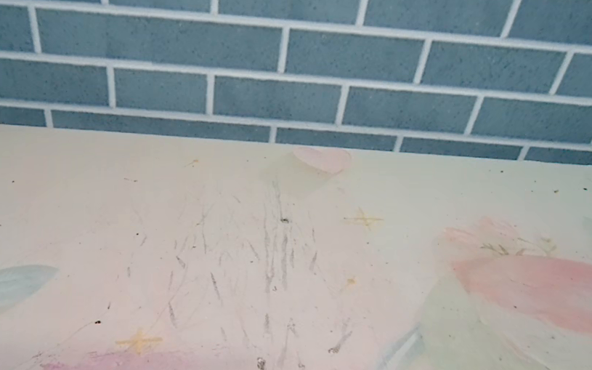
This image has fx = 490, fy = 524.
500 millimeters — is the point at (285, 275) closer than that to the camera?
yep
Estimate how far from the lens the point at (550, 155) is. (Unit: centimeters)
52.4
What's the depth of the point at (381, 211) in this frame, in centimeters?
38.2
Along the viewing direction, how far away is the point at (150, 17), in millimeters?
434
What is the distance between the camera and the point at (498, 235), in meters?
0.377
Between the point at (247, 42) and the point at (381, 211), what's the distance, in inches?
7.3
